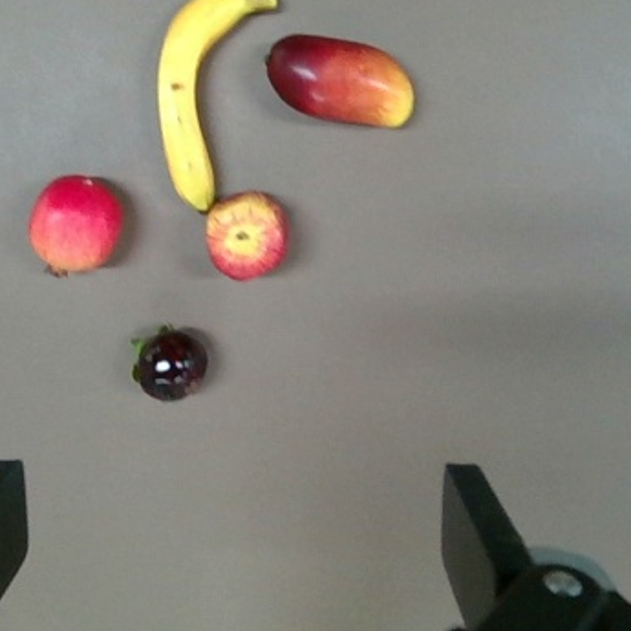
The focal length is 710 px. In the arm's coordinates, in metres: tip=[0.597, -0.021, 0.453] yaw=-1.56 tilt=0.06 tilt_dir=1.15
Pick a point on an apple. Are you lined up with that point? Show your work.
Apple: at (245, 224)
Spot straight below the gripper: (297, 270)
Gap right in the image ≈ -0.038 m
Gap up in the image ≈ 0.044 m
Image right, in the arm's axes = (cos(yaw), sin(yaw)) = (cos(-1.56), sin(-1.56)) = (0.011, -1.000)
Image up, in the arm's axes = (-sin(yaw), cos(yaw)) = (1.000, 0.011)
Move = gap right · image right + gap up · image up = -0.038 · (0.011, -1.000) + 0.044 · (1.000, 0.011) = (0.044, 0.038) m
Target = tip + move = (0.597, -0.021) + (0.044, 0.038) = (0.641, 0.017) m
Length of the move = √(0.044² + 0.038²) = 0.058 m
Lined up (within 0.02 m)? 0.058 ≥ 0.02, so no
